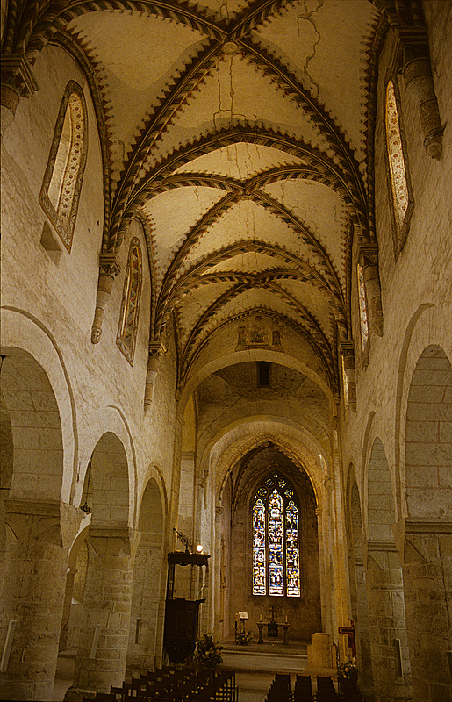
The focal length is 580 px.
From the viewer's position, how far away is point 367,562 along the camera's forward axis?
1094 centimetres

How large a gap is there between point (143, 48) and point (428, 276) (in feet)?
19.5

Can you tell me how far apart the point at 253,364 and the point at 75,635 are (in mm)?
11245

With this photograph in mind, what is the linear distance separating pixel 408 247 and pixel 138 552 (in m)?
10.5

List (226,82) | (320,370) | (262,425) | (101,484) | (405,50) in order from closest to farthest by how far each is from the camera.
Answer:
(405,50) < (226,82) < (101,484) < (320,370) < (262,425)

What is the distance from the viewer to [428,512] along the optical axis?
24.2ft

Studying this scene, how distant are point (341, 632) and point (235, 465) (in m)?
17.2

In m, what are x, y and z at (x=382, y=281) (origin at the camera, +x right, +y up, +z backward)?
(2.47, 1.10, -9.10)

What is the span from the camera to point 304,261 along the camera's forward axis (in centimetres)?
1391

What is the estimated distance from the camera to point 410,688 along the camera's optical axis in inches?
387

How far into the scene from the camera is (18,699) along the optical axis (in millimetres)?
7328

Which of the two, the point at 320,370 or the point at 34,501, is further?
the point at 320,370

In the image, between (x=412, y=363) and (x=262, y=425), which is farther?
(x=262, y=425)

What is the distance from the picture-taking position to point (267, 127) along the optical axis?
35.1ft

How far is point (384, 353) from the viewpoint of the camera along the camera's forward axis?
8.70 m

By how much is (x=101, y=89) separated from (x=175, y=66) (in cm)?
128

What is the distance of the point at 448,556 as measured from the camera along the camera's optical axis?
7.25 m

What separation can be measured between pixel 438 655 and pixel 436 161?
5.62 meters

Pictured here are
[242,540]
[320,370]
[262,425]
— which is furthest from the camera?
[242,540]

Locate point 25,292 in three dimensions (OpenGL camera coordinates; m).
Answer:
(-2.40, 0.70, -6.89)

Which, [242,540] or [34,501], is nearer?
[34,501]

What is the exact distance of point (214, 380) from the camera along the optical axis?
2116cm

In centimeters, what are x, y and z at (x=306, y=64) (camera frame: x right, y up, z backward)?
(129, 456, -917)
